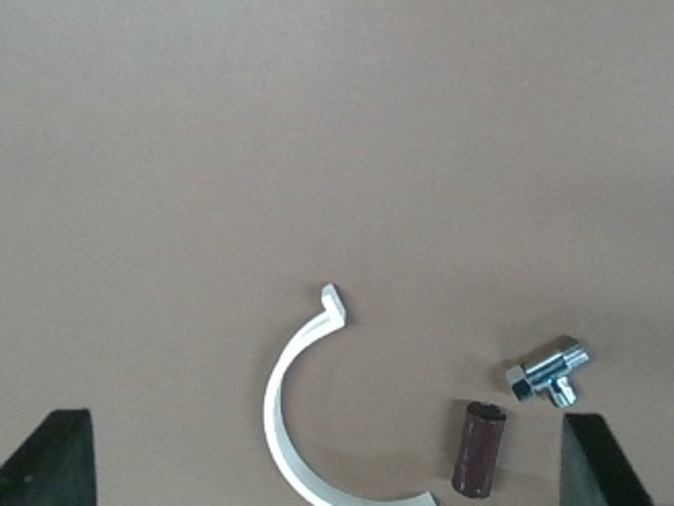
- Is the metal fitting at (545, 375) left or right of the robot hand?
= right
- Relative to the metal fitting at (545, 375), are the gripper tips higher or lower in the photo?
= lower
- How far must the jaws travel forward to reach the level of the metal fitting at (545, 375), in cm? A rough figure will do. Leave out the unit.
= 39
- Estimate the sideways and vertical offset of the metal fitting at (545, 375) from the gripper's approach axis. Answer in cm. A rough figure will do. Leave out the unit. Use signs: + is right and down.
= (13, 13)
